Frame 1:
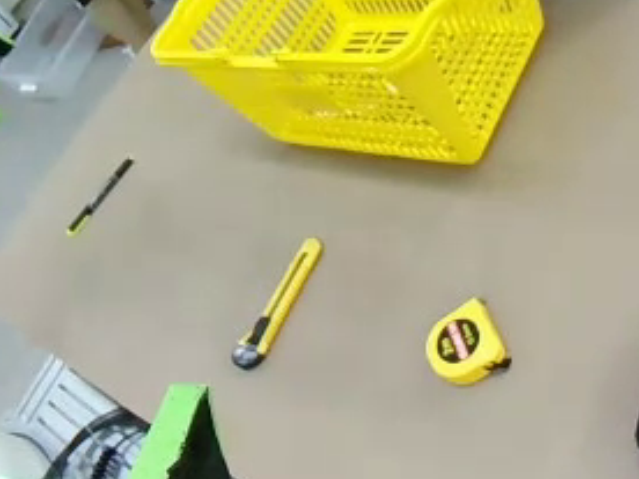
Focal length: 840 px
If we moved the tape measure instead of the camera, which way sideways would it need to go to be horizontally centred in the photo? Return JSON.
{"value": "left"}

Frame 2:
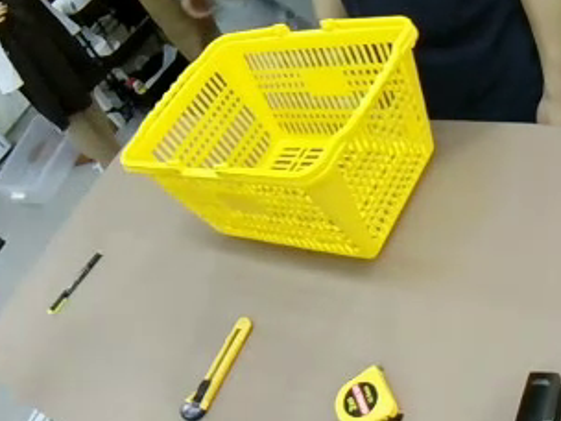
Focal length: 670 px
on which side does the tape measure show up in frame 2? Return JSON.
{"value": "right"}

